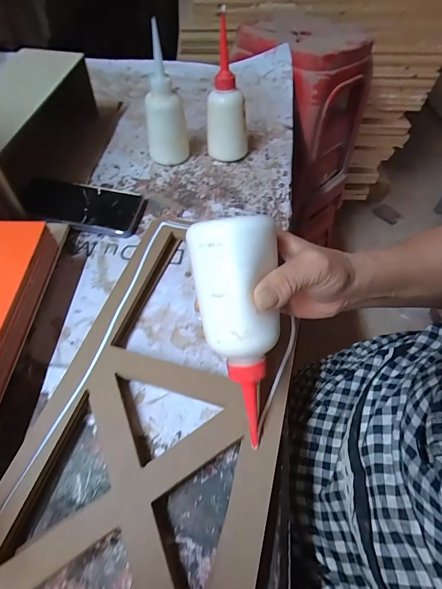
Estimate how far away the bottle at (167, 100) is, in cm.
47.7
